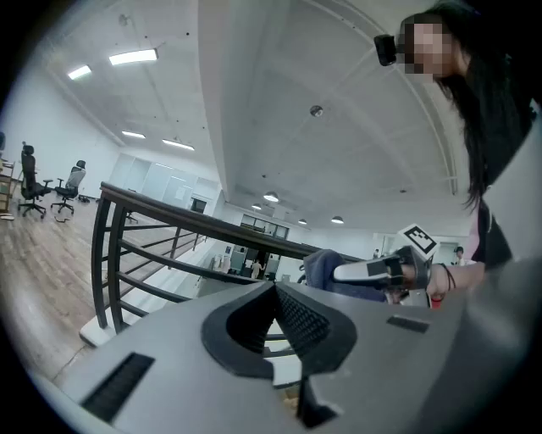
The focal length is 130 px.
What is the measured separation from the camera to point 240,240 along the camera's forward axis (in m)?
0.586

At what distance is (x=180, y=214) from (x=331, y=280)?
0.606 m

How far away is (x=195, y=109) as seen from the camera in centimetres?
276.8

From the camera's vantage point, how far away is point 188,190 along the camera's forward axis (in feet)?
15.409

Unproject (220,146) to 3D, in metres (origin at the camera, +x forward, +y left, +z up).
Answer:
(1.992, 0.929, 1.275)

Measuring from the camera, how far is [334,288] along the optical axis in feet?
0.509

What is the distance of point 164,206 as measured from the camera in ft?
1.552

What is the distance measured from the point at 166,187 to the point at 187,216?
18.472ft

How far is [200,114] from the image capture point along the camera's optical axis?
115.37 inches

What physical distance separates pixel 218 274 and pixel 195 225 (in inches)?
10.39

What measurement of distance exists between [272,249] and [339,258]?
47.1 cm

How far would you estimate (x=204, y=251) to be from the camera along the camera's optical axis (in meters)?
3.142

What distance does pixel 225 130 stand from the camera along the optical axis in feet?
5.783

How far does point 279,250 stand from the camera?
64.9cm

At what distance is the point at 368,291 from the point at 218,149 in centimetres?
269.2

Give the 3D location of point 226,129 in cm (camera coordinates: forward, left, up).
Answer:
(177.4, 76.2, 145.6)

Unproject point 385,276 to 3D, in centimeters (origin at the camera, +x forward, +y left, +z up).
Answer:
(13.5, -15.7, -8.2)
